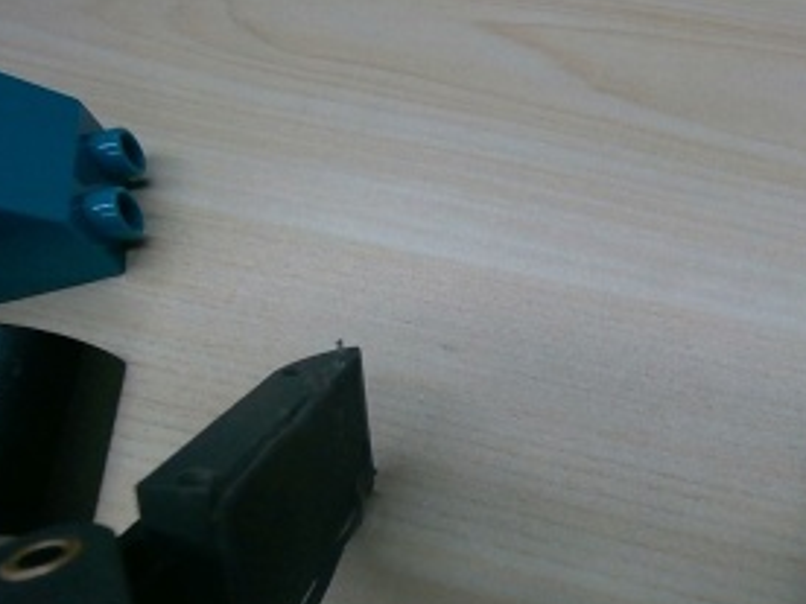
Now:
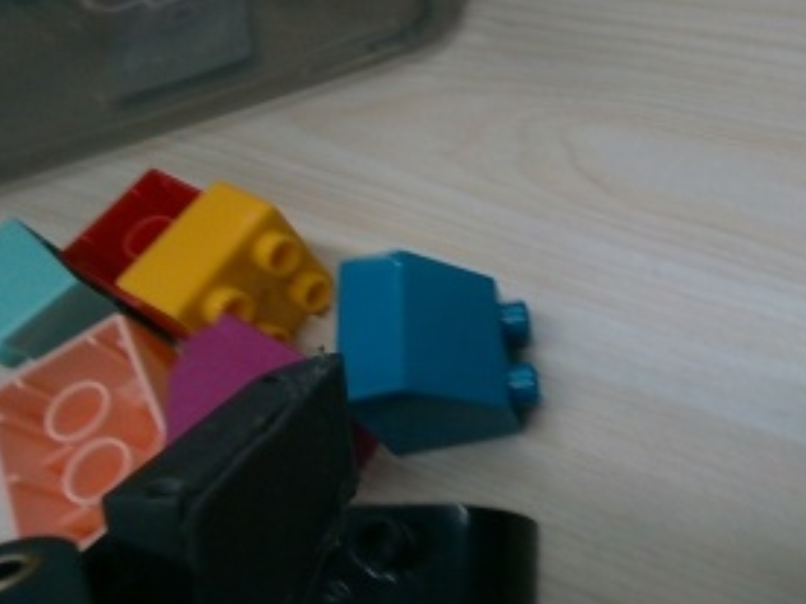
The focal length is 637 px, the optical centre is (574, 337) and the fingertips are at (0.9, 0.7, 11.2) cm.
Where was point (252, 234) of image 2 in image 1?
out of view
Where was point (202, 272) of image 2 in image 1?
out of view
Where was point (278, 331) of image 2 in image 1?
out of view
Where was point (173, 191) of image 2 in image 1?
out of view
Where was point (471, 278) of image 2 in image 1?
[49, 96]
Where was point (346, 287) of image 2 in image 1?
out of view
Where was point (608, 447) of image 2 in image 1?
[222, 279]
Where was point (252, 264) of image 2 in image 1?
out of view
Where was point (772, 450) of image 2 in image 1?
[404, 265]
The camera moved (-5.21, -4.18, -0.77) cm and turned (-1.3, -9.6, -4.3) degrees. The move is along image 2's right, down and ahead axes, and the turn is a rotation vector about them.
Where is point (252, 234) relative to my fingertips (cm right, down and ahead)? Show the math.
Match in image 1: out of view, so can't triangulate
Estimated depth ≈ 13.7 cm
Right of the camera = (x − centre x) × depth / focal length = (252 − 574) × 13.7 / 637 = -6.9 cm
Down from the camera = (y − centre y) × depth / focal length = (234 − 337) × 13.7 / 637 = -2.2 cm
From the fingertips = (right, down, depth) − fingertips = (-6.9, -2.2, 13.7) − (0.9, 0.7, 11.2) = (-7.8, -2.9, 2.5) cm
Between the fingers? no
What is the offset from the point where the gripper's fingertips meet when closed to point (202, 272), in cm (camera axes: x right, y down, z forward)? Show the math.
Match in image 1: out of view, so can't triangulate
Estimated depth ≈ 13.2 cm
Right of the camera = (x − centre x) × depth / focal length = (202 − 574) × 13.2 / 637 = -7.7 cm
Down from the camera = (y − centre y) × depth / focal length = (272 − 337) × 13.2 / 637 = -1.3 cm
From the fingertips = (right, down, depth) − fingertips = (-7.7, -1.3, 13.2) − (0.9, 0.7, 11.2) = (-8.6, -2.0, 2.0) cm
Between the fingers? no
